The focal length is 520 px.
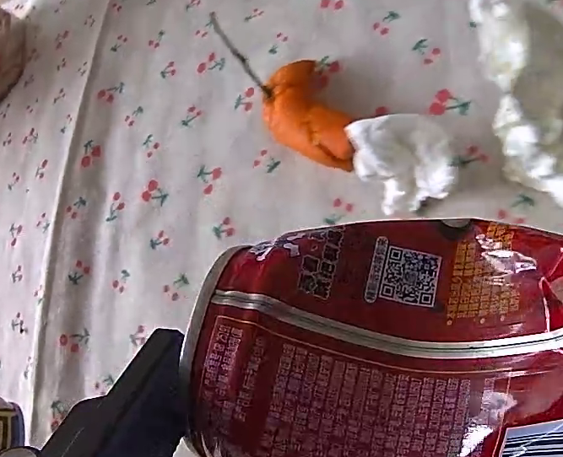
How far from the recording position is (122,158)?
340 mm

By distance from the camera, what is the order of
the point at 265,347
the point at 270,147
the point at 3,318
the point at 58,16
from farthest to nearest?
1. the point at 58,16
2. the point at 3,318
3. the point at 270,147
4. the point at 265,347

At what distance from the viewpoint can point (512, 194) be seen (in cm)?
20.5

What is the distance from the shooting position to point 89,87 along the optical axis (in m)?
0.386

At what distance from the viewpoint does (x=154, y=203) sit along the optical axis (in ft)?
1.027

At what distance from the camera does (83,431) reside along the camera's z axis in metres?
0.084

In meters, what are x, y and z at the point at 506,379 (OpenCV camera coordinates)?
(0.033, 0.024, 0.083)

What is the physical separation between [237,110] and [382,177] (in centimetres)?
11.3

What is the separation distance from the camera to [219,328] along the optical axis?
0.101 meters

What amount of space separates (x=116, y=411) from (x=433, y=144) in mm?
155

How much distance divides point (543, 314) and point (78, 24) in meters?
0.432

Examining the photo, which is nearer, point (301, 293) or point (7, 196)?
point (301, 293)

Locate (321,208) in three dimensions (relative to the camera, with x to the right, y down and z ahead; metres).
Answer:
(0.017, -0.008, 0.254)

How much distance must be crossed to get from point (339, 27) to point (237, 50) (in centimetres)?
6.4

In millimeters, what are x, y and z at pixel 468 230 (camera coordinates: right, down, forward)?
(32, 1, 98)

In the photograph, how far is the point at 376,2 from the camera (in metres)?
0.272

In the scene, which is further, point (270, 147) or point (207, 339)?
point (270, 147)

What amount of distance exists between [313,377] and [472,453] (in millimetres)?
27

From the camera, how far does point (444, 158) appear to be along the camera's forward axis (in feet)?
0.683

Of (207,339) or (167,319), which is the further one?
(167,319)

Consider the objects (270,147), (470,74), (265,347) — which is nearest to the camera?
(265,347)

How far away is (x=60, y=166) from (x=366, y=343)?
0.326 m

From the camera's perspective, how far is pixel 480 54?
0.759 feet
